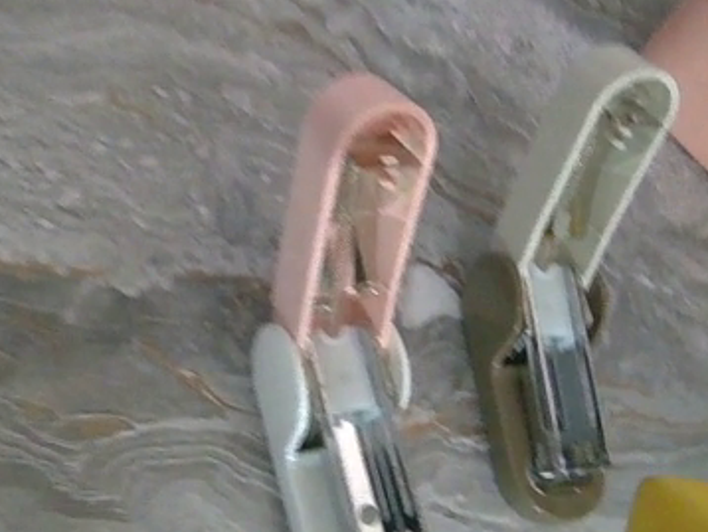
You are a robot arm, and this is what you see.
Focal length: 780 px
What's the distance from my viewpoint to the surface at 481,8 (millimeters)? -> 272 millimeters
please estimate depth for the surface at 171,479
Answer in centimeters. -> 16.6 centimeters
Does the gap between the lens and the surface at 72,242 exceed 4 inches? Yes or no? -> yes
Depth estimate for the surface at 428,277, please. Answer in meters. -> 0.215 meters
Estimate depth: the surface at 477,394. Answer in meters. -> 0.206 meters
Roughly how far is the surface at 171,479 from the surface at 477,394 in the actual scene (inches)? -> 3.2 inches
